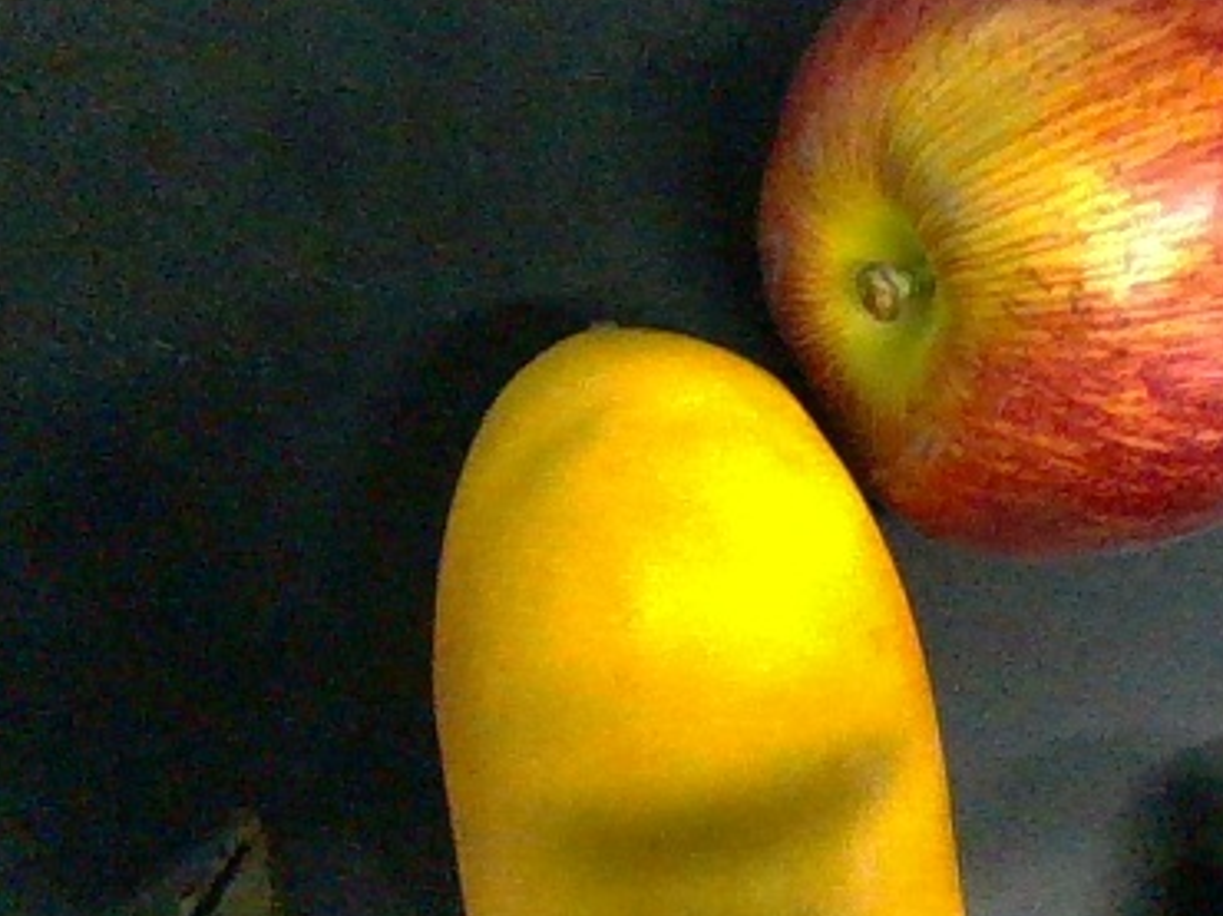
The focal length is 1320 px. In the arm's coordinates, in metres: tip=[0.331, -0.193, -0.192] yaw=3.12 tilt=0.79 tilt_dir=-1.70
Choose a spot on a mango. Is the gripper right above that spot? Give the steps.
Mango: at (702, 838)
Spot straight below the gripper: (746, 854)
Error right in the image ≈ -0.004 m
Error up in the image ≈ 0.001 m
Image right, in the arm's axes = (cos(yaw), sin(yaw)) = (cos(3.12), sin(3.12)) = (-1.000, 0.022)
Image up, in the arm's axes = (-sin(yaw), cos(yaw)) = (-0.022, -1.000)
Move = error right × image right + error up × image up = -0.004 × (-1.000, 0.022) + 0.001 × (-0.022, -1.000) = (0.004, -0.001) m
New position = tip + move = (0.331, -0.193) + (0.004, -0.001) = (0.335, -0.194) m
Distance to move = √(0.004² + (-0.001)²) = 0.004 m
Lined up (within 0.02 m)? 0.004 < 0.02, so yes
